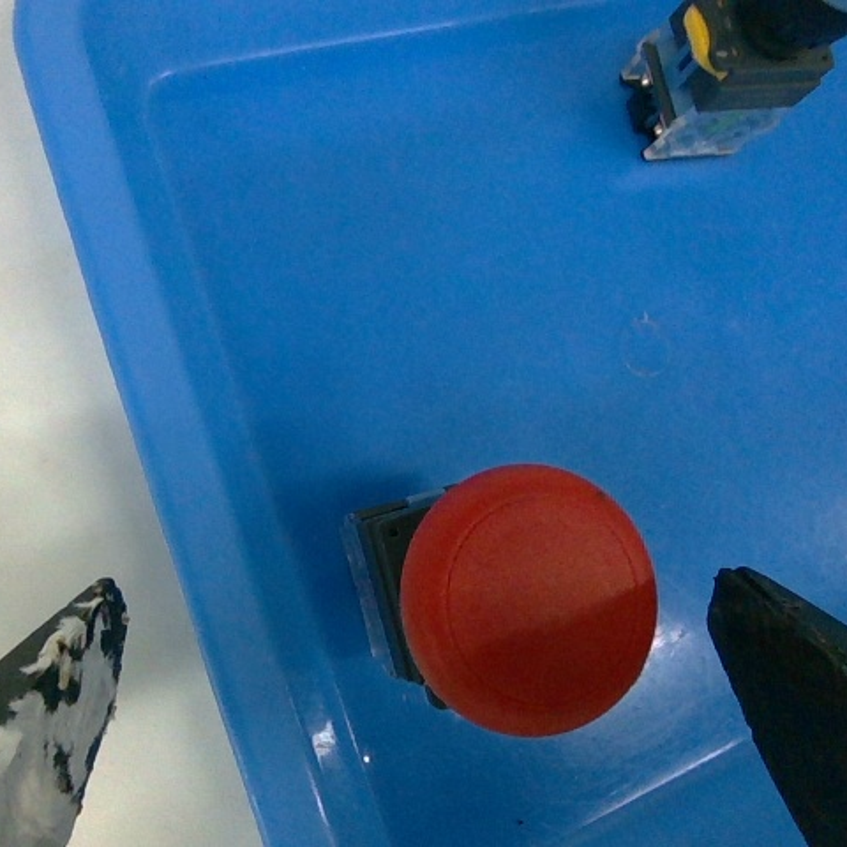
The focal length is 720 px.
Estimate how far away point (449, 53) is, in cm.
19.9
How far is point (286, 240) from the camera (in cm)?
18.0
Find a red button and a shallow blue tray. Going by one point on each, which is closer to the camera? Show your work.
Red button: pixel (528, 597), depth ≈ 9.9 cm
Shallow blue tray: pixel (97, 267), depth ≈ 14.1 cm
Depths: 9.9 < 14.1
Answer: red button
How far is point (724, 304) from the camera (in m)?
0.206
